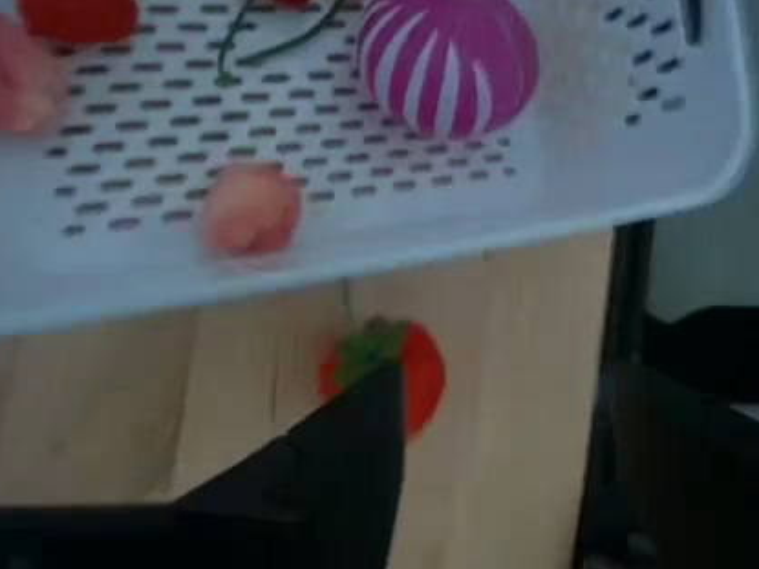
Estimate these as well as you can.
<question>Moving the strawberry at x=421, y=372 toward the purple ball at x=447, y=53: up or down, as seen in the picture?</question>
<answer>up</answer>
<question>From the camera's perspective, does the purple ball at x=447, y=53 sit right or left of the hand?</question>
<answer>left</answer>
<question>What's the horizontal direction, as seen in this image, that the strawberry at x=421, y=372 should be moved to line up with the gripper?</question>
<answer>right</answer>
